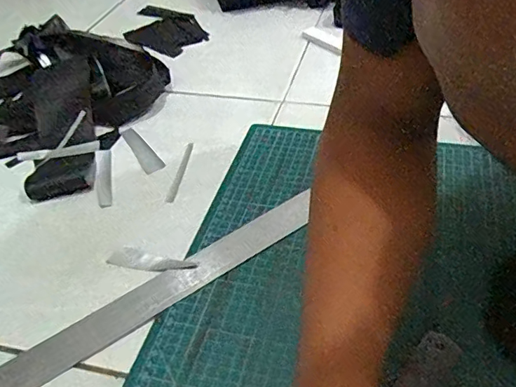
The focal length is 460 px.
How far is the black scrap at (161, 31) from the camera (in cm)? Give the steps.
Edge pixels: (137, 13), (209, 39)
Real size ≈ 13.1 cm
Size in pixels = √((209 − 137)² + (39 − 13)²) = 77 px
Depth = focal length × real size / size in pixels = 460 × 13.1 / 77 = 78.3 cm
